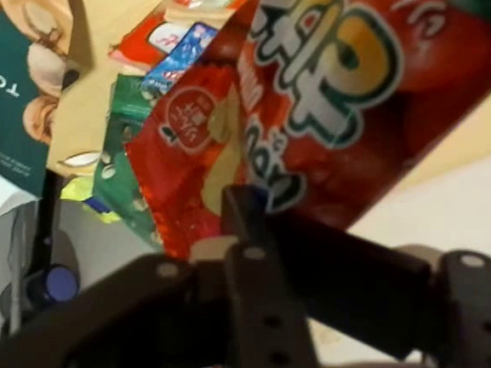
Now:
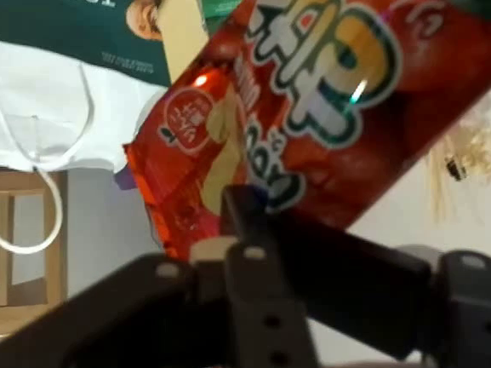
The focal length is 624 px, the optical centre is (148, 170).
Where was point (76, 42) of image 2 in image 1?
out of view
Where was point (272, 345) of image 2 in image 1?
on the gripper
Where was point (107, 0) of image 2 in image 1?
[13, 89]
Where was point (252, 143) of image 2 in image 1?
moved
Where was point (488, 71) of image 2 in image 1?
on the gripper
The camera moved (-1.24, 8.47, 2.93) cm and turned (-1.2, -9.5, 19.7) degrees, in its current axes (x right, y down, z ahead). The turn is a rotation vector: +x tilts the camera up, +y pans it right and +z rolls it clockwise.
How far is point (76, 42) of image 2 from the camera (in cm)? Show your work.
Match in image 1: out of view, so can't triangulate
Depth by eye ≈ 44.2 cm
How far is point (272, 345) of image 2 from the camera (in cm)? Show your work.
Match in image 1: it moves with the camera, so can't triangulate
Depth by eye ≈ 9.2 cm
